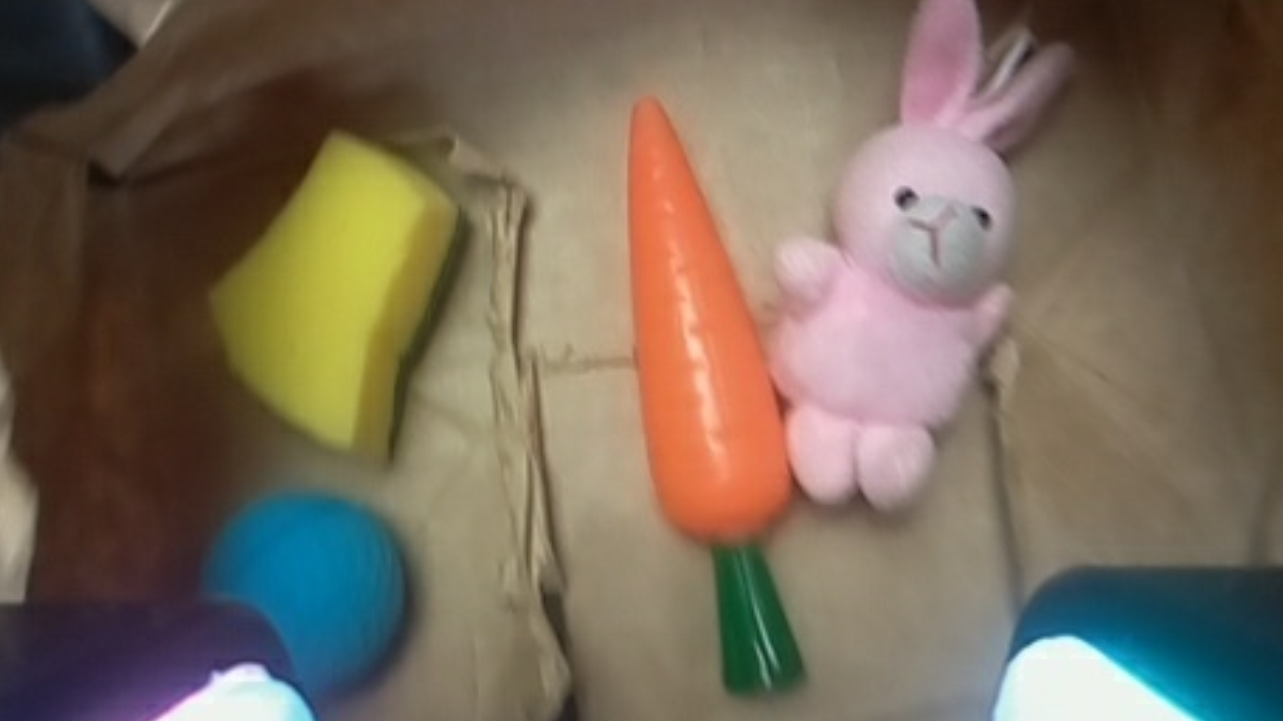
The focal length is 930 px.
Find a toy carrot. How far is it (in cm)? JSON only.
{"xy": [710, 412], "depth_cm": 19.2}
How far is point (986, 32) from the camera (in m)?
0.213
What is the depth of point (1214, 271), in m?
0.204
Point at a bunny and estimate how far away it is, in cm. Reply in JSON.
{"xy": [884, 328], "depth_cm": 18.2}
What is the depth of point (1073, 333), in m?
0.208
